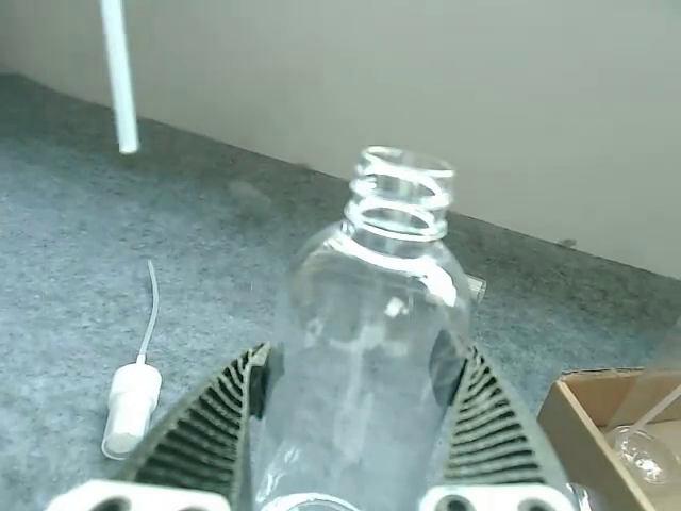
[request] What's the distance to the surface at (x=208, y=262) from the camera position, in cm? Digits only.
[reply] 35.1
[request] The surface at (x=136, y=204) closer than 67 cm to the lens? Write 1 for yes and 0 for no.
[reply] 1
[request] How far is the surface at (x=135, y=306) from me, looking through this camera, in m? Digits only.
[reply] 0.304
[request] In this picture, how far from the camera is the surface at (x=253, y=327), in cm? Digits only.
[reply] 30.2
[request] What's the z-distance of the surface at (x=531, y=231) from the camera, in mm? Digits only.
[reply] 451
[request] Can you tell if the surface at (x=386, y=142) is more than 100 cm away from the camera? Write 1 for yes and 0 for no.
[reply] 0
